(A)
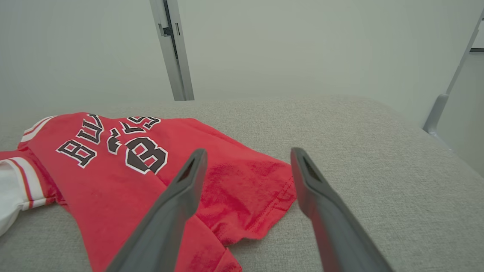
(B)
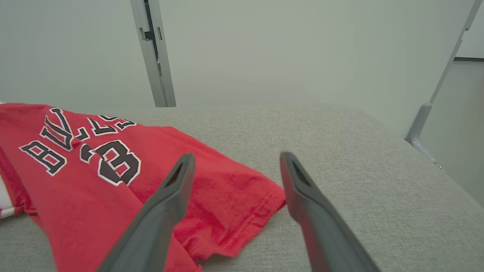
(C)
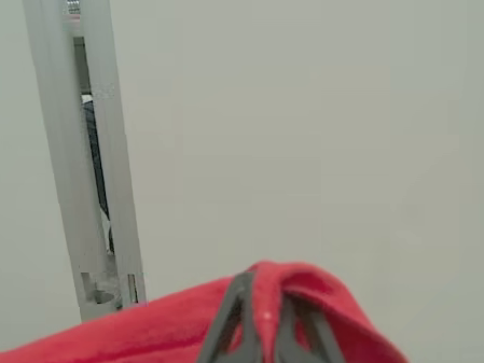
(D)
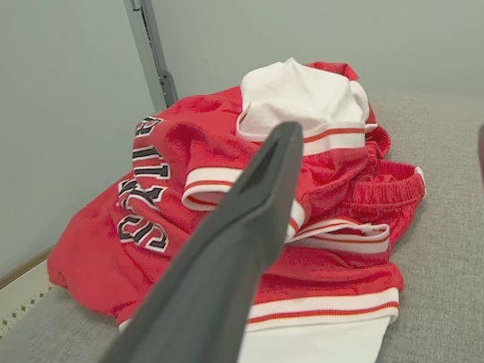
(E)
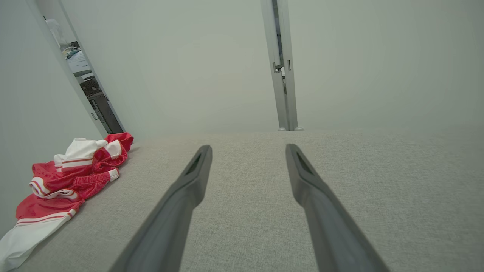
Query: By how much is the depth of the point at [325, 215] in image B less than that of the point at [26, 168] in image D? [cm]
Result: 61.6 cm
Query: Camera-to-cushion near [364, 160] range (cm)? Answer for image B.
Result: approximately 30.9 cm
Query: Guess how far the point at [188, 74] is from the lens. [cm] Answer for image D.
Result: approximately 104.2 cm
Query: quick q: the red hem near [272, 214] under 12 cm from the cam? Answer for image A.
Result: no
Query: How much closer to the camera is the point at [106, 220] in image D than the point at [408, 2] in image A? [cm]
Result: 23.5 cm
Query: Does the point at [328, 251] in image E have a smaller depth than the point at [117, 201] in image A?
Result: yes
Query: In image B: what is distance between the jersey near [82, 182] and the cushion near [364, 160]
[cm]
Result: approximately 35.0 cm
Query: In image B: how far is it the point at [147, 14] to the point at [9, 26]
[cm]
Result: approximately 44.0 cm
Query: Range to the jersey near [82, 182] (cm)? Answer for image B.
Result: approximately 20.5 cm
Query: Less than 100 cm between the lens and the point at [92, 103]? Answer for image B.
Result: yes
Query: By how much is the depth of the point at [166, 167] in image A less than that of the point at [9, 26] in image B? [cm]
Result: 36.9 cm
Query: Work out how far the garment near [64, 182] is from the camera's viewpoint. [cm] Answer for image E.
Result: approximately 36.4 cm
